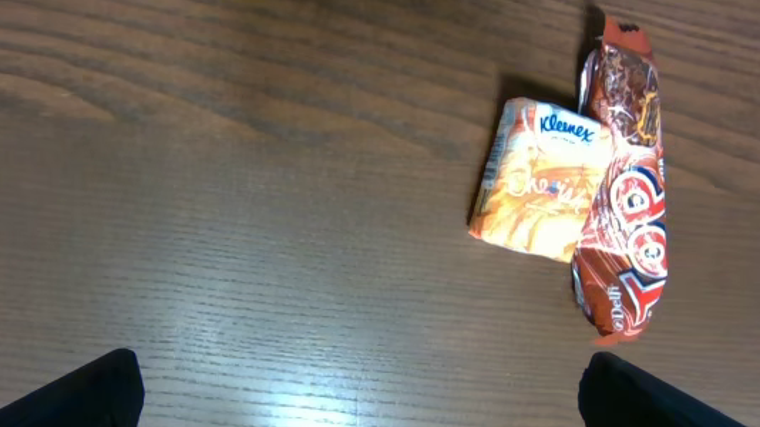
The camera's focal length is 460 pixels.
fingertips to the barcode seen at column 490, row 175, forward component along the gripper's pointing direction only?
Roughly 15.3 cm.

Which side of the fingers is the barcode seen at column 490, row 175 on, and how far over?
Right: 6.8 cm.

